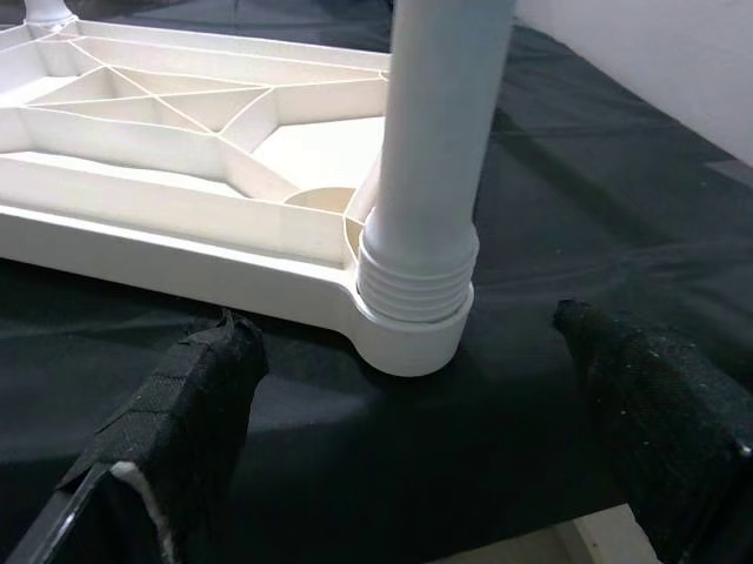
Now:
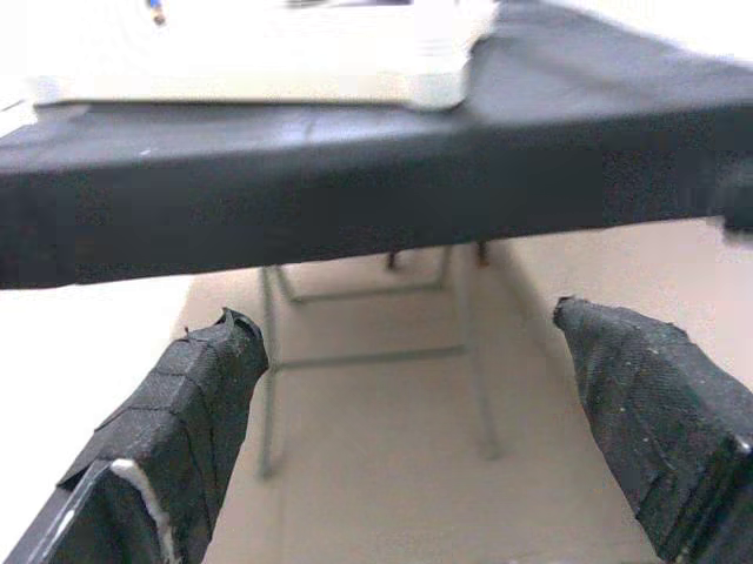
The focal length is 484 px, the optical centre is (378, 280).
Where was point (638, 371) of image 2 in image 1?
on the gripper
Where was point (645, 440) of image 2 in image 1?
on the gripper
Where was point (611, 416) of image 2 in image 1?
on the gripper
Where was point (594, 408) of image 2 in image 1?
on the gripper
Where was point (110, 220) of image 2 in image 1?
out of view
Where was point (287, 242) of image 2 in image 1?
out of view
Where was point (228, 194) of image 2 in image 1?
out of view
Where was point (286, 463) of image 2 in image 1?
out of view
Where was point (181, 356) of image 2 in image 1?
on the gripper
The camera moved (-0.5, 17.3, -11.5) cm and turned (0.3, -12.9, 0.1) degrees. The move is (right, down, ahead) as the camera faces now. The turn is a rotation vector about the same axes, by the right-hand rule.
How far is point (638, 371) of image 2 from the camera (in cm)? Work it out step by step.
In image 1: it moves with the camera, so can't triangulate
Depth by eye: about 7.8 cm
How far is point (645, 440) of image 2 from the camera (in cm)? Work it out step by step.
In image 1: it moves with the camera, so can't triangulate
Depth by eye: about 7.5 cm
